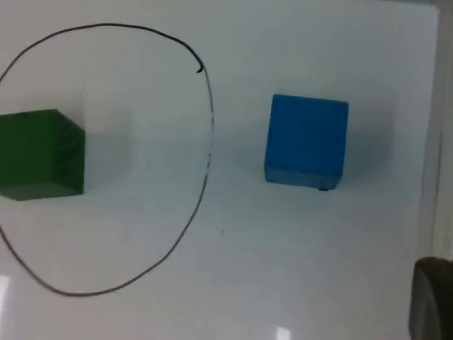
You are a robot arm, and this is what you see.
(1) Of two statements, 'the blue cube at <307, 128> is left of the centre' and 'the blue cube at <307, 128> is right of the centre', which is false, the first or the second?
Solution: the first
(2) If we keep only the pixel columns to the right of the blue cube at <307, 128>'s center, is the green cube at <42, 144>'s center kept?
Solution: no
